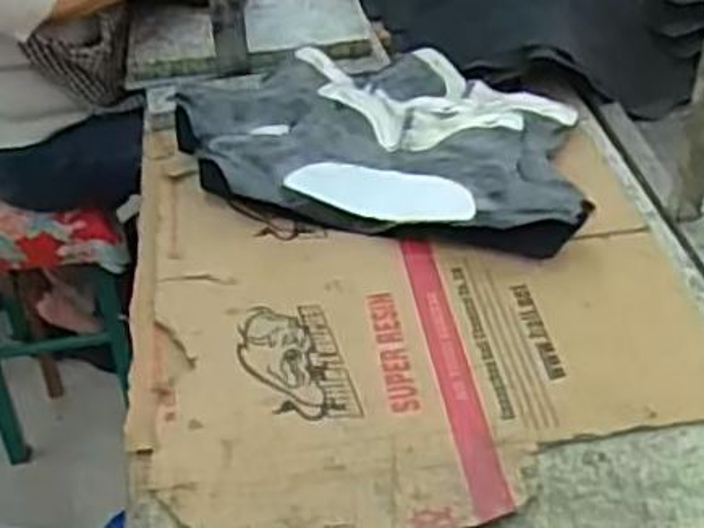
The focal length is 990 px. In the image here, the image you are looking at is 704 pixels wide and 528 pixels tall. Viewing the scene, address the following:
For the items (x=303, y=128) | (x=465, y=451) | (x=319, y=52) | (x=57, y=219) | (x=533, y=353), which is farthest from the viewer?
(x=57, y=219)

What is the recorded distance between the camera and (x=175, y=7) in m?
1.247

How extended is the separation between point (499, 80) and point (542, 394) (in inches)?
18.15

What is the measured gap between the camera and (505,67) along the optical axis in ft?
3.711

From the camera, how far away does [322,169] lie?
995mm

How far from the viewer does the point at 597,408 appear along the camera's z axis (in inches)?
30.37

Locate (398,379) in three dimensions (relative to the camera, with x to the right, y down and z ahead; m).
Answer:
(0.038, 0.094, 0.808)

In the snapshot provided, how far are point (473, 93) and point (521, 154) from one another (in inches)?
5.46

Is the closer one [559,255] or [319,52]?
[559,255]

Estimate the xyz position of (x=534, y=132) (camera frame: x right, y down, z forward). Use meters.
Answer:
(0.194, -0.140, 1.052)

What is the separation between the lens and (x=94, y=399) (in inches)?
66.76

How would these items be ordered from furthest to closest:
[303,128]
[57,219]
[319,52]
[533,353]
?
[57,219] > [319,52] > [303,128] > [533,353]

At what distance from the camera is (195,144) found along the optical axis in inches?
40.80

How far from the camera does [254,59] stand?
1147 mm

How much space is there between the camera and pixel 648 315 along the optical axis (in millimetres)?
861

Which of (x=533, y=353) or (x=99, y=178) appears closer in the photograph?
(x=533, y=353)

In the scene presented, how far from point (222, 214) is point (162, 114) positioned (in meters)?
0.198

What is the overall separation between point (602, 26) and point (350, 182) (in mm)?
376

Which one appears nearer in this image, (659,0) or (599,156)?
(599,156)

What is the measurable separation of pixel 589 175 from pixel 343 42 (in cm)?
34.9

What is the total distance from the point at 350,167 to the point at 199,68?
27.7 cm

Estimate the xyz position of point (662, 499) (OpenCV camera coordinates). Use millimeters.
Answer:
(224, 170, 715)

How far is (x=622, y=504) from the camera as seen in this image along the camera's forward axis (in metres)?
0.714
